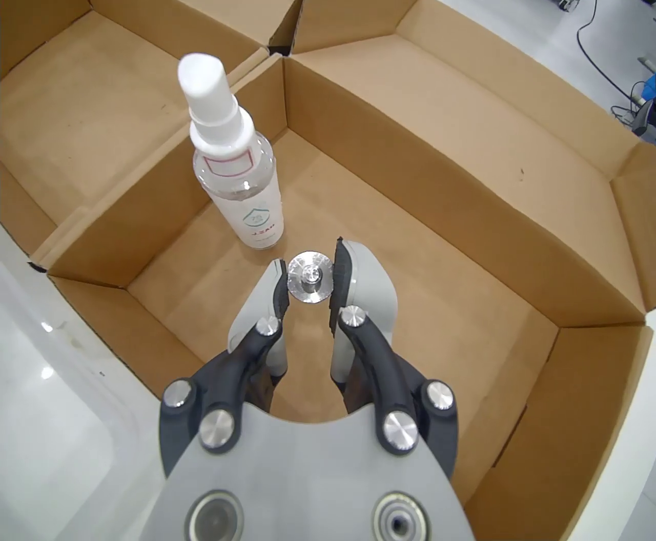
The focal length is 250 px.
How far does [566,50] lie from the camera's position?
1.234 m

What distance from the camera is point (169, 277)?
7.60 inches

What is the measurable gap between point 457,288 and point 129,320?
24.4cm

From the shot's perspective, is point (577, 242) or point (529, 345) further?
point (529, 345)

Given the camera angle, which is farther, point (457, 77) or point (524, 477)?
point (457, 77)

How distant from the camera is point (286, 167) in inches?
8.74

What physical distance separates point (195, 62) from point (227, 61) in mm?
180

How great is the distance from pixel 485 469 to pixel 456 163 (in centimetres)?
22.6

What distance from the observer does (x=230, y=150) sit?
9.6 cm

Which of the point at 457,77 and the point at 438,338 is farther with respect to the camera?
the point at 457,77

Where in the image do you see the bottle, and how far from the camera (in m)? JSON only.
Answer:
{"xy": [241, 195], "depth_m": 0.119}

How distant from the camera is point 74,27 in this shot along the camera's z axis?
0.257m

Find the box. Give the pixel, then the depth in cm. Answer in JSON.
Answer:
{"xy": [441, 307], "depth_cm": 19.7}

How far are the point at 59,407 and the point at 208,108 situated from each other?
24.8 cm

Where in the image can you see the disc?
[308,282]

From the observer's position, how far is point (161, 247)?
19.5 centimetres

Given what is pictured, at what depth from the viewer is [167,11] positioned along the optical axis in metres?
0.201

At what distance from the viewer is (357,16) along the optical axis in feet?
0.680

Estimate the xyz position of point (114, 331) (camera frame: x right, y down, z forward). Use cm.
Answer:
(-11.5, 4.1, 13.2)

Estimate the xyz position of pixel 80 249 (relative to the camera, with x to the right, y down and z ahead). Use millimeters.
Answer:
(-142, -5, 139)
